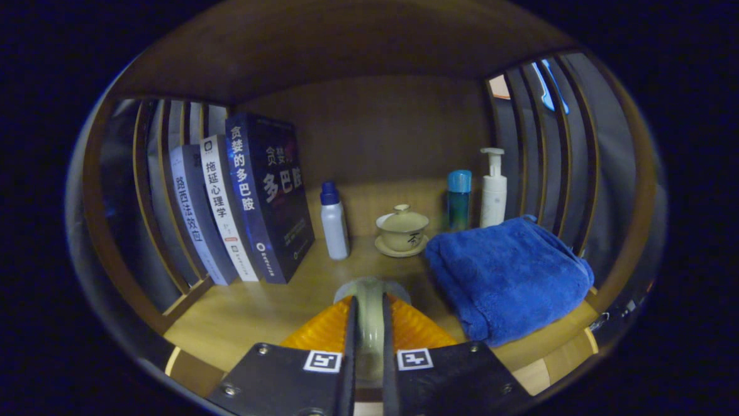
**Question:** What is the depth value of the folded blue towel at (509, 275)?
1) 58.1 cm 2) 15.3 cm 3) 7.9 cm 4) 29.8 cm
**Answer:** 2) 15.3 cm

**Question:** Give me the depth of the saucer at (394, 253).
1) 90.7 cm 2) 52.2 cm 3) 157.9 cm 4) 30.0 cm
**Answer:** 4) 30.0 cm

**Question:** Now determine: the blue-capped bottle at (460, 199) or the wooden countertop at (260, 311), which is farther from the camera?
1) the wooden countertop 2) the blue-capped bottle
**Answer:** 2) the blue-capped bottle

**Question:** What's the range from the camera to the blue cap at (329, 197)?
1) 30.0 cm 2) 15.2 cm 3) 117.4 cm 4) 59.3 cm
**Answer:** 1) 30.0 cm

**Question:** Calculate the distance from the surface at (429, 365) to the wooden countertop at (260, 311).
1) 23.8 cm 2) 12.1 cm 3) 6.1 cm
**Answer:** 1) 23.8 cm

